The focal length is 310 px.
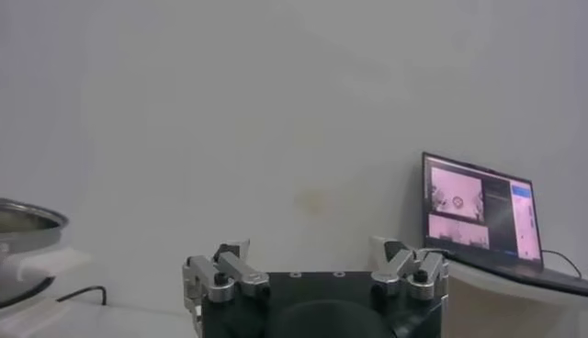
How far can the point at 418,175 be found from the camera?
81.8 cm

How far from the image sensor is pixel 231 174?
0.721m

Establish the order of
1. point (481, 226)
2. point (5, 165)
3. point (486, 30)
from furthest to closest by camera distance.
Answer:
point (486, 30)
point (481, 226)
point (5, 165)

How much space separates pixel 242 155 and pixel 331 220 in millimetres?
271

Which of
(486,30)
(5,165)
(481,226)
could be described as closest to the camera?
(5,165)

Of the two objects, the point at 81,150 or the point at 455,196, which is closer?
the point at 81,150

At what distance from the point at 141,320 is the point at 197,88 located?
523 mm

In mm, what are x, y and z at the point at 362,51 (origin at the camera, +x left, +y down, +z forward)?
(-173, -321, 808)

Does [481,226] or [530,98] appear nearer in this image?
[481,226]

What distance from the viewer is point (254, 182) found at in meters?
0.730

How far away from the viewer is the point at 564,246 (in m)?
0.882

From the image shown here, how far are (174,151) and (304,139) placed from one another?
310mm

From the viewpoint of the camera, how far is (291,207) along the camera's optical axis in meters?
0.742

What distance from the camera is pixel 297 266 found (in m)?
0.733

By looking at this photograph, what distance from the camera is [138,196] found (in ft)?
2.240

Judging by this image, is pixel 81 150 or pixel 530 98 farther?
pixel 530 98

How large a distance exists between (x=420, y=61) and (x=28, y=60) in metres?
0.946

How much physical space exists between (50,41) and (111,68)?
0.136 m

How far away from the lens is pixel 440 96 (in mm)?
847

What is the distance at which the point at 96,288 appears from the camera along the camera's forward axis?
641 mm

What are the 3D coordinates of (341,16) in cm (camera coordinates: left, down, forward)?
(-11.6, -41.4, 80.3)

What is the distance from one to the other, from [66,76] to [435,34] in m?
0.938

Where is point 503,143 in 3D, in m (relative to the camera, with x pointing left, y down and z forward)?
(-0.596, -0.083, 0.873)
